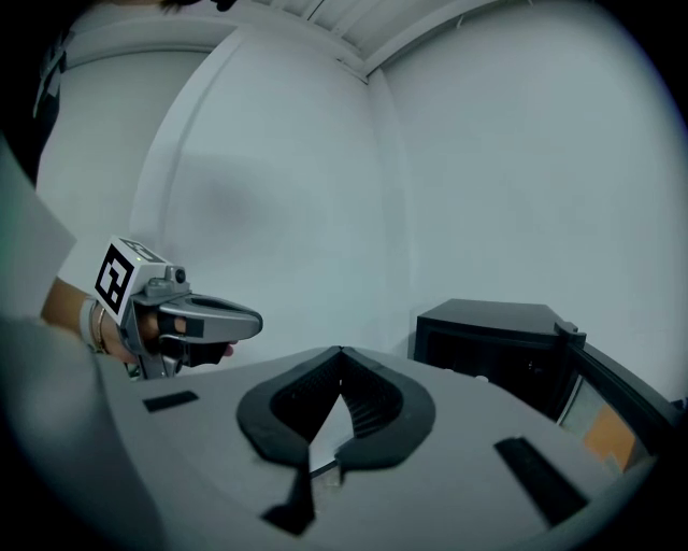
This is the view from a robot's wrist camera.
Estimate the camera's range to the spot at (245, 311).
0.161 m.
please estimate depth for the spot at (259, 262)
0.481 m.
How far into the scene is the spot at (426, 344), counting from the camera?
0.380 m.
Along the viewing direction, how far away is the spot at (375, 322)?
0.804 m.
